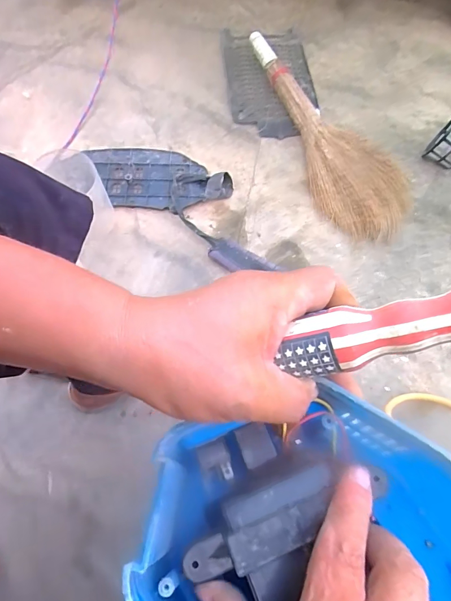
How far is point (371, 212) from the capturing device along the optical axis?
0.786 m

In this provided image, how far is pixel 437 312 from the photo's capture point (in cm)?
17.1

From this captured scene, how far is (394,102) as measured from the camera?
93.9 cm

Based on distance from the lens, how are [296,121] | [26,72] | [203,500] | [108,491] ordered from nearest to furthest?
[203,500], [108,491], [296,121], [26,72]

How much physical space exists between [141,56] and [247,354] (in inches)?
44.48

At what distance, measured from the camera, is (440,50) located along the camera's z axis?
1.001 metres

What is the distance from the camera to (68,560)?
55.7 centimetres

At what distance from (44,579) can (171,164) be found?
2.593 feet

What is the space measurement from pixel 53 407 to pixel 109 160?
548 millimetres

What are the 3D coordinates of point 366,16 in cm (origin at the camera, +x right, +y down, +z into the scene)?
(37.9, -76.2, 101.8)

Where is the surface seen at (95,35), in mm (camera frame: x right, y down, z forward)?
(-356, -723, 1040)

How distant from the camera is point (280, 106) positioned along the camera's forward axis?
2.997 feet

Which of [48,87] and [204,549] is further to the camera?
[48,87]

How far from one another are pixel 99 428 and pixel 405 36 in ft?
4.037

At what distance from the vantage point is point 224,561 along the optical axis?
0.210 meters

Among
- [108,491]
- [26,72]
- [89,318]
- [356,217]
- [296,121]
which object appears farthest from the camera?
[26,72]

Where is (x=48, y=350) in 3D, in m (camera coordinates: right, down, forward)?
(-0.085, 0.024, 0.181)

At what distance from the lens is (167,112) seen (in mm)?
935

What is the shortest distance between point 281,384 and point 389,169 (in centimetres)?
78.1

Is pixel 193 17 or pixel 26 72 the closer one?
pixel 26 72

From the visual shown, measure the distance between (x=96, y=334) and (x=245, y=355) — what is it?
0.234 ft

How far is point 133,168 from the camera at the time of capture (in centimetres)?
86.1

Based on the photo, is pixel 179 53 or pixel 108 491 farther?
pixel 179 53
